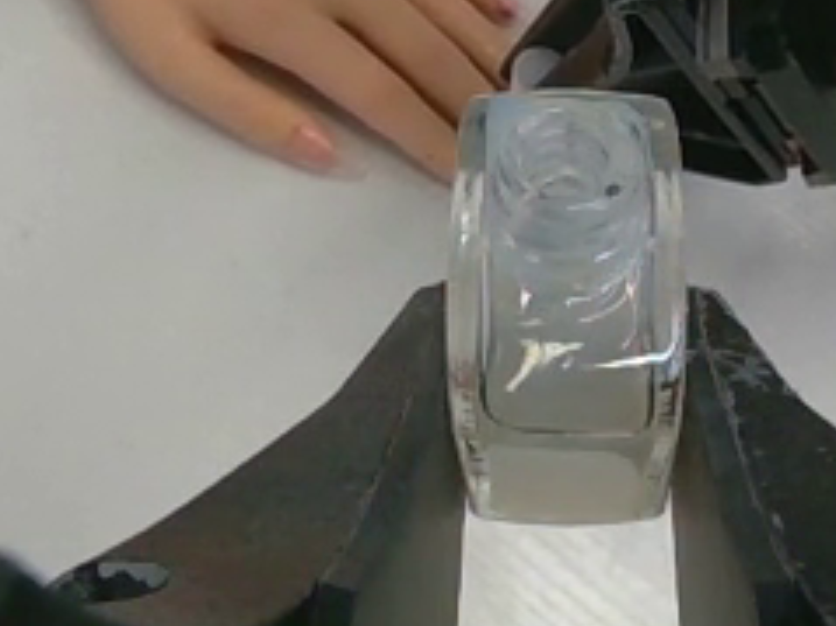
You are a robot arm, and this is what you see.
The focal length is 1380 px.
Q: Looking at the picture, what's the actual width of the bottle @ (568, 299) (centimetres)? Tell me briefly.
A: I'd say 2.0 centimeters.
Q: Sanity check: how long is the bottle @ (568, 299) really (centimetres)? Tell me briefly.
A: Probably 4.1 centimeters.
